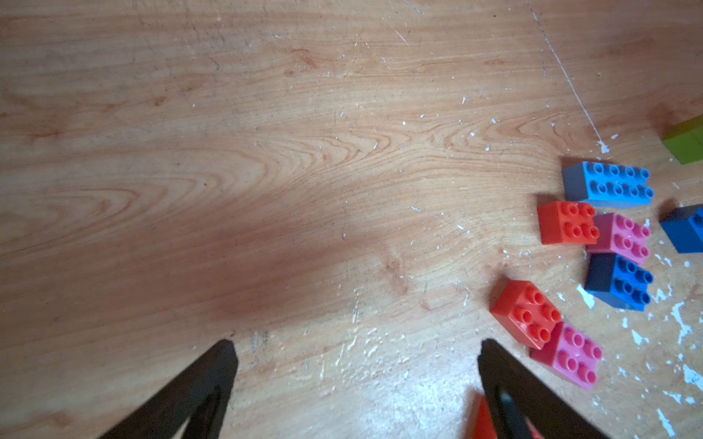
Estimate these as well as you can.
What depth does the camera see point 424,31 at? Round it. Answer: around 0.23 m
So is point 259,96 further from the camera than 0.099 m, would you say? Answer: yes
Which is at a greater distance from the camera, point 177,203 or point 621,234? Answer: point 621,234
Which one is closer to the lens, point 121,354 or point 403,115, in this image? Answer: point 121,354
